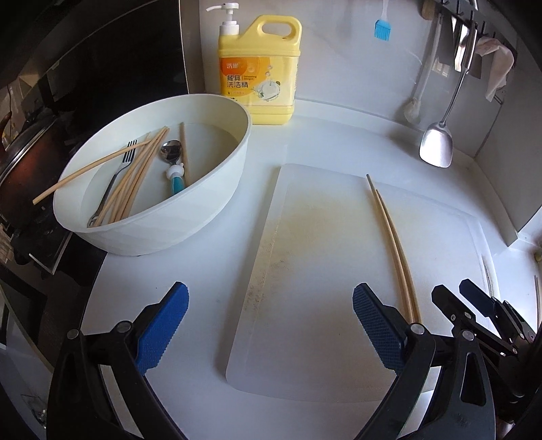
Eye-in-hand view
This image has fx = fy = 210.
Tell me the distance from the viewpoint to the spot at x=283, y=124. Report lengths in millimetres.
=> Approximately 370 mm
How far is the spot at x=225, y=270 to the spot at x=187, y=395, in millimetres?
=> Approximately 130 mm
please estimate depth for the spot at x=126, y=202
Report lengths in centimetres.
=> Approximately 21.2 cm
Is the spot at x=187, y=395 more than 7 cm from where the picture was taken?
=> Yes
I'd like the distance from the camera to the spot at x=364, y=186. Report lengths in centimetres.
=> Approximately 26.2 cm
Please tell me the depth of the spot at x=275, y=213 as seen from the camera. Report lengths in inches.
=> Approximately 9.0 in
